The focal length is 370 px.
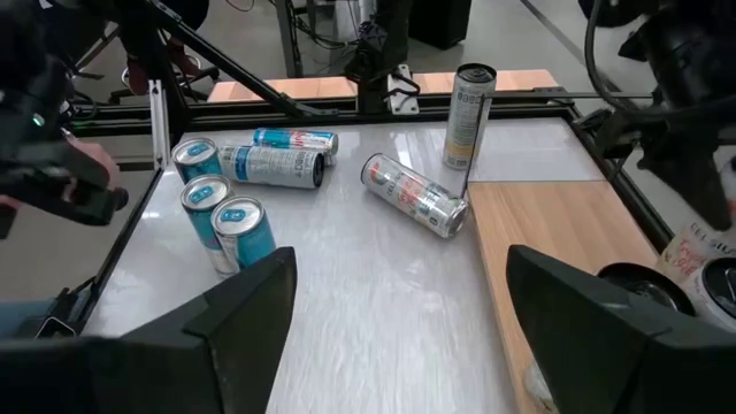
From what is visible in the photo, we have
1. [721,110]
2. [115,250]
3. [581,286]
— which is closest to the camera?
[581,286]

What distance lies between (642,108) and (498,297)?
21.9cm

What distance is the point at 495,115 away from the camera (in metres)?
0.703

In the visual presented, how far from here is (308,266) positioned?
0.486 meters

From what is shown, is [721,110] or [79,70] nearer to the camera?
[721,110]

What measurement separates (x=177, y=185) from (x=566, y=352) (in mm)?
630

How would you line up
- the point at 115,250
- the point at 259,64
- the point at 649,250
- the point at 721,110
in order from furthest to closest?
1. the point at 259,64
2. the point at 115,250
3. the point at 649,250
4. the point at 721,110

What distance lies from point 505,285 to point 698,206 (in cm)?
18.3

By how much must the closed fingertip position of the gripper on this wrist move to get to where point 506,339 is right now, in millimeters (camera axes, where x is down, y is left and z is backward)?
(113, -128, -257)

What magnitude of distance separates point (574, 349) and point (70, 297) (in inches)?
20.90

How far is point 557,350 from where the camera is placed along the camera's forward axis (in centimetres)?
8.4

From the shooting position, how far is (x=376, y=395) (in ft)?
1.234

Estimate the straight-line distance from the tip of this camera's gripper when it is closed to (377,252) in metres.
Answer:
0.392

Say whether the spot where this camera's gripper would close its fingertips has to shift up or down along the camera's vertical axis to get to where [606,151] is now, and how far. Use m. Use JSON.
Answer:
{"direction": "up", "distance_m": 0.065}

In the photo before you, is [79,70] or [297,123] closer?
[297,123]

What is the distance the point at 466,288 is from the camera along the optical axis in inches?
18.02

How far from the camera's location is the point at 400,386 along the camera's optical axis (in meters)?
0.381

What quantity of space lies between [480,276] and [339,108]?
424 millimetres

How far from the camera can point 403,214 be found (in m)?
0.543

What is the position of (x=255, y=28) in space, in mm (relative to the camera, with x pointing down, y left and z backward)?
(-1367, 848, -2860)

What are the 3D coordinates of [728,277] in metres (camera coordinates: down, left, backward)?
(0.045, -0.226, -0.231)

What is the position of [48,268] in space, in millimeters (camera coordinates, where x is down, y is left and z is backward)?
(88, 446, -520)

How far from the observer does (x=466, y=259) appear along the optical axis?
486mm

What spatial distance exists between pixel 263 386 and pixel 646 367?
7.3cm

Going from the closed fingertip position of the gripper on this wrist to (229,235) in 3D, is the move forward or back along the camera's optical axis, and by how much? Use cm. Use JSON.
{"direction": "forward", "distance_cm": 24.7}

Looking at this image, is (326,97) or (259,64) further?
(259,64)

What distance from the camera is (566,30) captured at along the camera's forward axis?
9.372 feet
